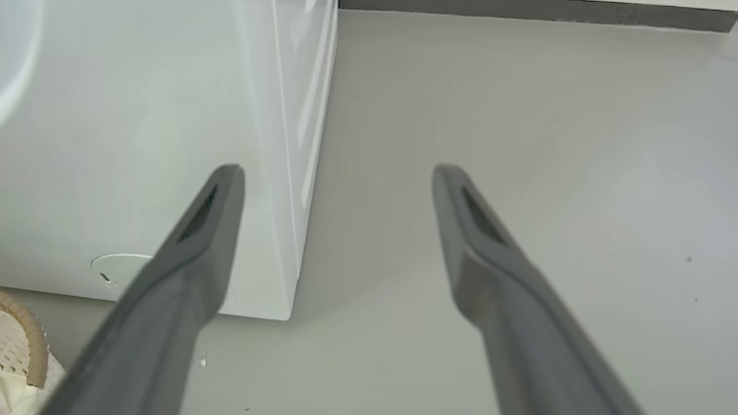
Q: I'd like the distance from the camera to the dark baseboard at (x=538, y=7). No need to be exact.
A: about 809mm
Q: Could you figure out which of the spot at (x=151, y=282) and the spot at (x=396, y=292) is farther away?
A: the spot at (x=396, y=292)
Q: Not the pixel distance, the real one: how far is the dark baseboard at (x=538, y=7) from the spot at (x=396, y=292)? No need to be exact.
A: about 577mm
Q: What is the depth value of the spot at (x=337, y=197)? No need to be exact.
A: about 600mm
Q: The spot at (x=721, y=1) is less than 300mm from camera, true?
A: no
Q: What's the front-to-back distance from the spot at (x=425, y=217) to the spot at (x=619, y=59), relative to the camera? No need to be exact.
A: about 191mm
